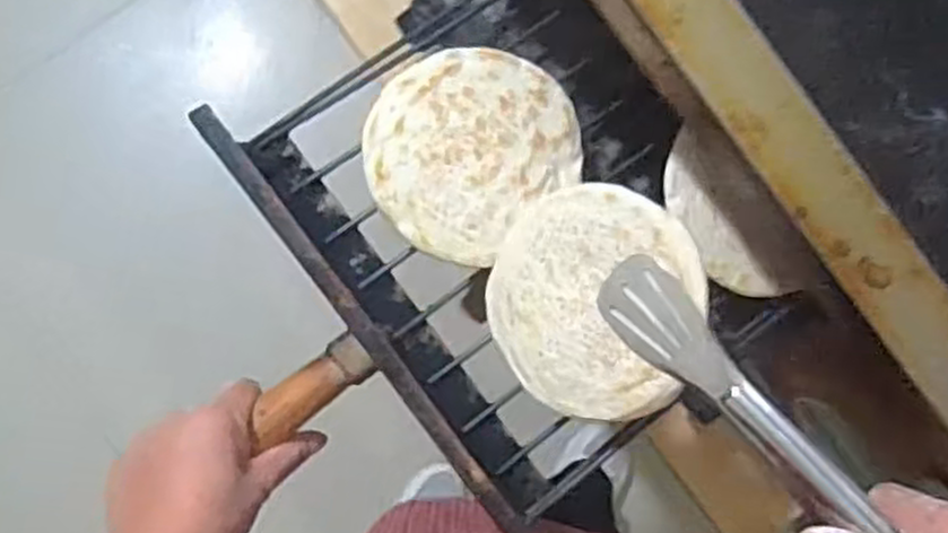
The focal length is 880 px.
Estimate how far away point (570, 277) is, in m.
0.480
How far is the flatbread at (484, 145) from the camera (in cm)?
51.3
